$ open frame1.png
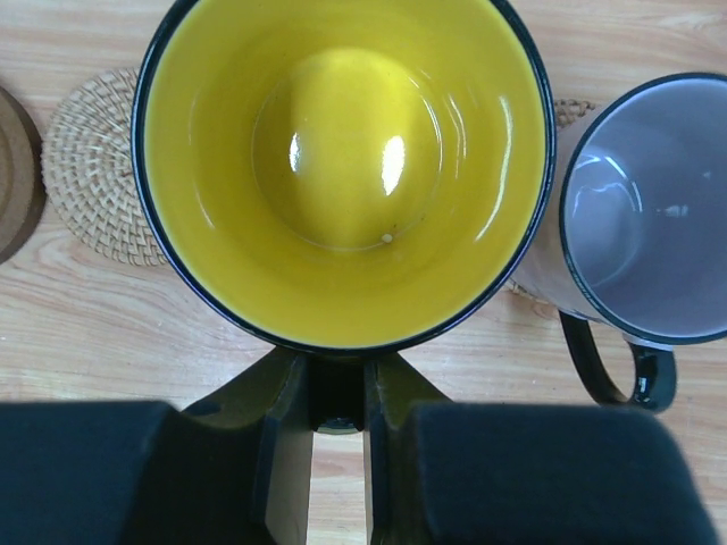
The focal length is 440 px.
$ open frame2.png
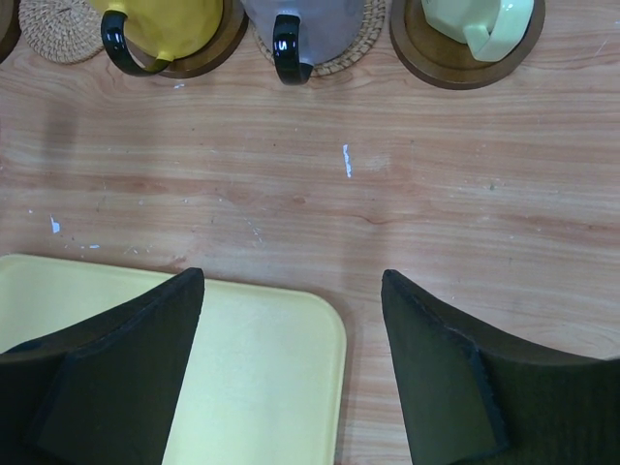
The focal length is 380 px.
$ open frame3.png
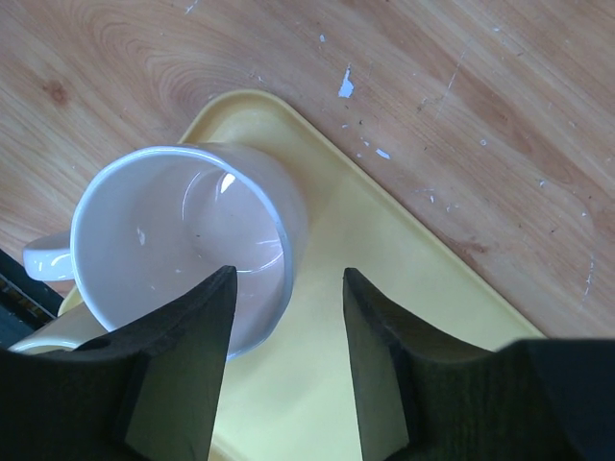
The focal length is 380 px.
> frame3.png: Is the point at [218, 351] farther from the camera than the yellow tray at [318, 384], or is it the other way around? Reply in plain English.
Between the yellow tray at [318, 384] and the point at [218, 351], the one that lies farther from the camera is the yellow tray at [318, 384].
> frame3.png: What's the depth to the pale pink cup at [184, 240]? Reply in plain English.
Seen from the camera, the pale pink cup at [184, 240] lies at a depth of 22.0 cm.
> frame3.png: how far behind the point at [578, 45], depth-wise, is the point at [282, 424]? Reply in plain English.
The depth of the point at [282, 424] exceeds that of the point at [578, 45] by 7.1 cm.
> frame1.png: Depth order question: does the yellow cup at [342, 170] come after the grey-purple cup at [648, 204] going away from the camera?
No.
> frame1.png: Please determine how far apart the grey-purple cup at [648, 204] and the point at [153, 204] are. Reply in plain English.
The point at [153, 204] lies at a distance from the grey-purple cup at [648, 204] of about 22.5 cm.
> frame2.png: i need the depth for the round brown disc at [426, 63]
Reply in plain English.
The estimated depth of the round brown disc at [426, 63] from the camera is 27.8 cm.
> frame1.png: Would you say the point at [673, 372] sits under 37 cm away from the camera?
Yes.
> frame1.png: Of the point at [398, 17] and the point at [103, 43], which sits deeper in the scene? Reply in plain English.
Comparing the point at [398, 17] with the point at [103, 43], the object at greater depth is the point at [103, 43].
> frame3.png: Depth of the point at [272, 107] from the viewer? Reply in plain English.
From the lens, the point at [272, 107] is about 20.7 cm away.
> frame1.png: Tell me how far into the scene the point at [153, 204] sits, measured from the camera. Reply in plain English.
Seen from the camera, the point at [153, 204] lies at a depth of 9.6 cm.
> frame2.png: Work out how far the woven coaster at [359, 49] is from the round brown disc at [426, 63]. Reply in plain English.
Between the woven coaster at [359, 49] and the round brown disc at [426, 63], the distance is 5.2 cm.
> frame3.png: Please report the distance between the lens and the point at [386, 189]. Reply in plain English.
The z-distance from the camera to the point at [386, 189] is 21.4 cm.
